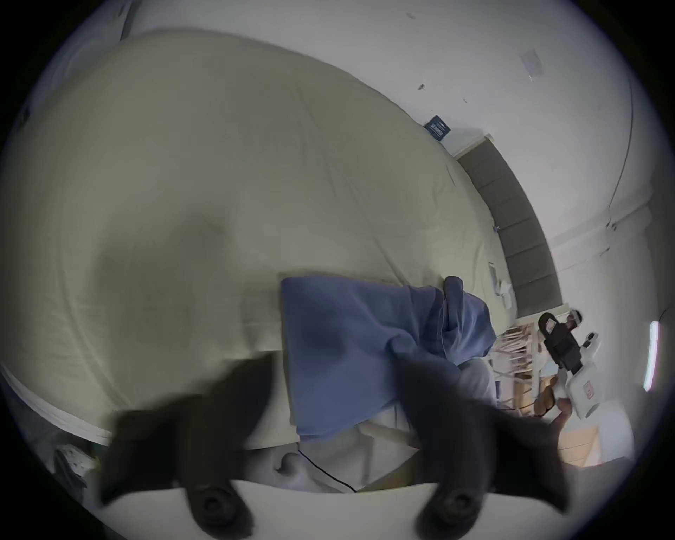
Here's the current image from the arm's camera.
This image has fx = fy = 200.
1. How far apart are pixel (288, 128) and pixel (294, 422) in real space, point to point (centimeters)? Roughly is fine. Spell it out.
Thirty-five centimetres.
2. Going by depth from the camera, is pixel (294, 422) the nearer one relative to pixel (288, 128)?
Yes.
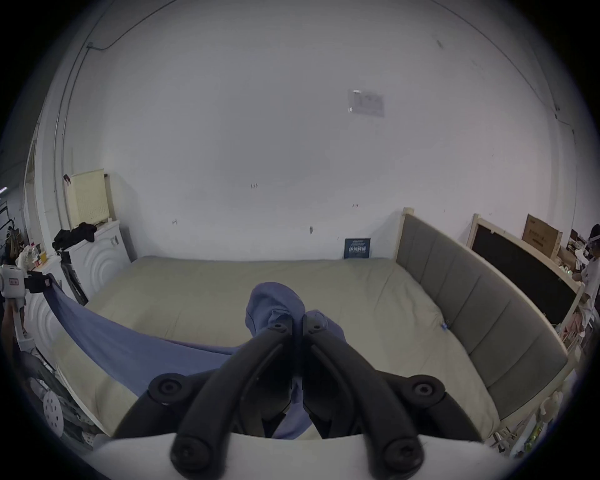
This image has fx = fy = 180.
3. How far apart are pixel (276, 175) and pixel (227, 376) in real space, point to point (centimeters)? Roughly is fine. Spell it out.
One hundred two centimetres.
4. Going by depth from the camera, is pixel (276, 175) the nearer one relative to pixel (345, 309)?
No.
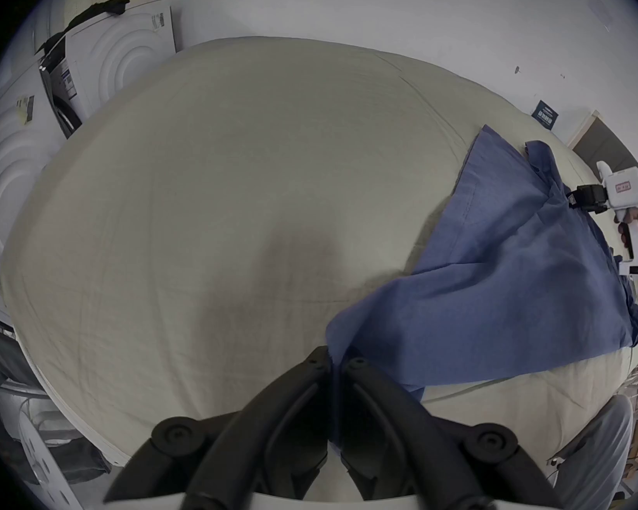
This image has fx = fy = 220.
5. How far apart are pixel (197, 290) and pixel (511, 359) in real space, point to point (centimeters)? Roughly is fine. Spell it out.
Twenty-three centimetres.
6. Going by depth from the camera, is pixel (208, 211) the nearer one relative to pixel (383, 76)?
Yes.
